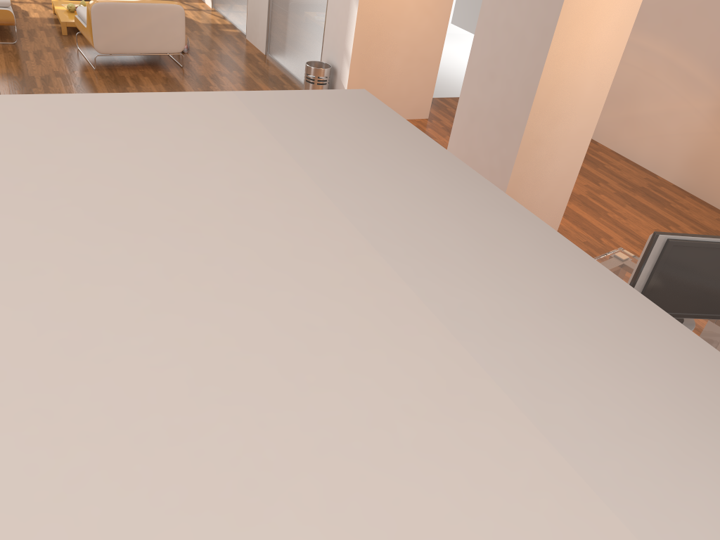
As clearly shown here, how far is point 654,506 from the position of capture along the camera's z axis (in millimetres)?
186

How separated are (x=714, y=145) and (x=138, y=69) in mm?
5578

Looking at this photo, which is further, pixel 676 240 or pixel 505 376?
pixel 676 240

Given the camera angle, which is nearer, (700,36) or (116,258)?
(116,258)

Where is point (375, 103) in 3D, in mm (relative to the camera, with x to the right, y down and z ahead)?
(11, -123, 459)

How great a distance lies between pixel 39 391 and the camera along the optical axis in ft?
0.62

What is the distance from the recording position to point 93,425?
181 mm

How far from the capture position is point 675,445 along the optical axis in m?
0.21

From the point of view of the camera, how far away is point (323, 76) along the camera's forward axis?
19.3ft

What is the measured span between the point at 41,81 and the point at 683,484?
21.6ft

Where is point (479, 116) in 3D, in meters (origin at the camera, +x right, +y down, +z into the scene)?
(0.81, -1.05, 4.24)

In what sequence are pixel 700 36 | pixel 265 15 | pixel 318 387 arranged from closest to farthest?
1. pixel 318 387
2. pixel 700 36
3. pixel 265 15

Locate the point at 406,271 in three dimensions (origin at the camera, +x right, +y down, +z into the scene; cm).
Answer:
(2, 0, 27)

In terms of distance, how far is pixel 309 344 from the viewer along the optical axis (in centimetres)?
22

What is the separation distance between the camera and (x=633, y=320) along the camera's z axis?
0.88ft

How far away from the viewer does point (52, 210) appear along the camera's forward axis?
0.27m

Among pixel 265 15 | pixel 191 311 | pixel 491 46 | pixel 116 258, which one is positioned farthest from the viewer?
pixel 265 15

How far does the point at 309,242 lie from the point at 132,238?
0.25ft

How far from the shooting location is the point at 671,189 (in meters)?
5.82

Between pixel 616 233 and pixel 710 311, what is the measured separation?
8.24 feet

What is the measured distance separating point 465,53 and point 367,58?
7.73 metres

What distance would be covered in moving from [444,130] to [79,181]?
618 cm

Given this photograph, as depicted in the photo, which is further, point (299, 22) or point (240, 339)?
point (299, 22)
